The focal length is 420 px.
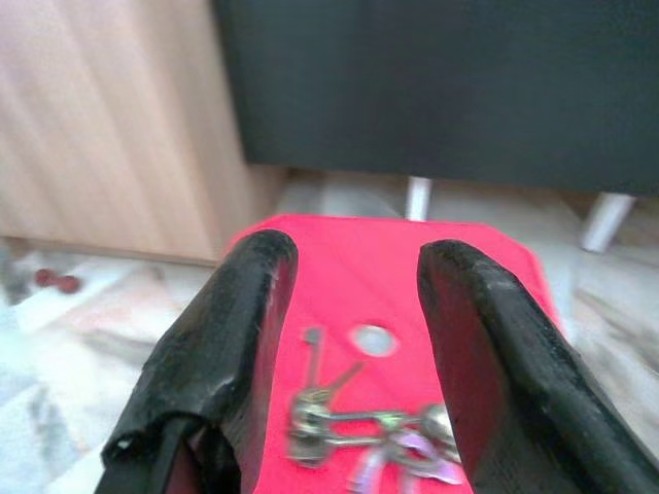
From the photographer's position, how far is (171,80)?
59.1 centimetres

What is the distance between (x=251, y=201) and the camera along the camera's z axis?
938 mm

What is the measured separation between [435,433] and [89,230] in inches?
33.41

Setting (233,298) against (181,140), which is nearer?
(233,298)

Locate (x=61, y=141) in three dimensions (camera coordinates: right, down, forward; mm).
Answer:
(-448, -167, 706)

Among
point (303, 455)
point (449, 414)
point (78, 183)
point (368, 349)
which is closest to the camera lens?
point (449, 414)

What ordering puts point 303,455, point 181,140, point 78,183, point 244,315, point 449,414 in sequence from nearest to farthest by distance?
point 244,315 → point 449,414 → point 303,455 → point 181,140 → point 78,183

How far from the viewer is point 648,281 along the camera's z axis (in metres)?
0.901

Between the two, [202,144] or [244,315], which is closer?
[244,315]

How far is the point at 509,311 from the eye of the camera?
0.211 ft

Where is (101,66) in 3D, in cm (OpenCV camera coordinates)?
(-31.7, -24.5, 58.8)

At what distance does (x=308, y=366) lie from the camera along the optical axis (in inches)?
10.96

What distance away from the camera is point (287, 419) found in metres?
0.251

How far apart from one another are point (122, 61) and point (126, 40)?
3.3cm

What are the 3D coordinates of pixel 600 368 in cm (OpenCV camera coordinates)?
(51.2, 24.0, 76.5)

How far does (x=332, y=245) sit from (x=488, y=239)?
0.140m

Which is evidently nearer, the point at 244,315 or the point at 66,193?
the point at 244,315

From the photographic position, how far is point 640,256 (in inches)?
37.55

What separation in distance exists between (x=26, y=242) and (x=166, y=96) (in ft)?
2.095

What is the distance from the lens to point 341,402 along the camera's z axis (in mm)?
257

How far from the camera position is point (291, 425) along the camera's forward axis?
24.6 cm

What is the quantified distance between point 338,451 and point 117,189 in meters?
0.688

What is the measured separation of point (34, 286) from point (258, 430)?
1.095 metres
